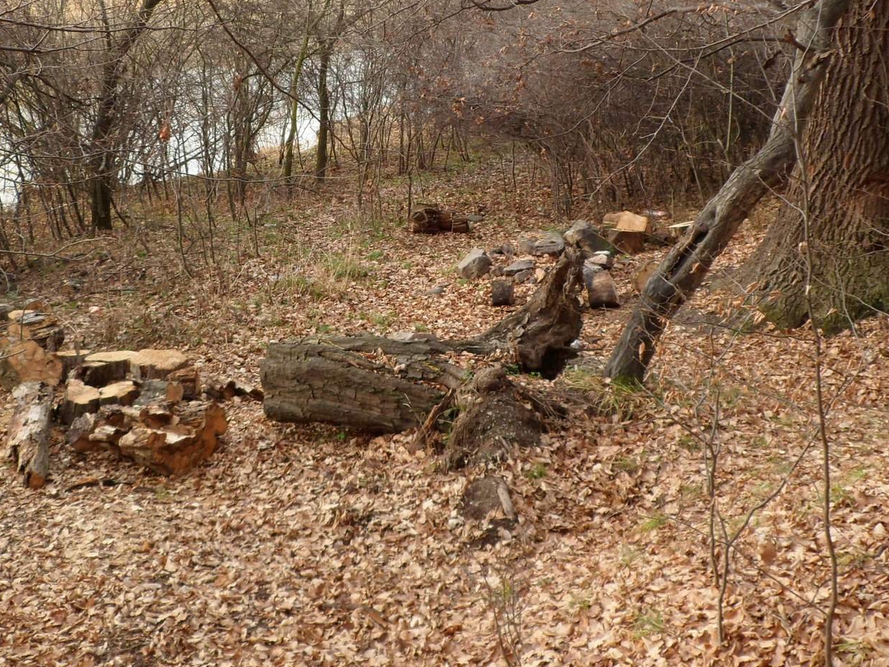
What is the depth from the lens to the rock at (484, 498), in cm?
473.8
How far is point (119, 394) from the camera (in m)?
6.402
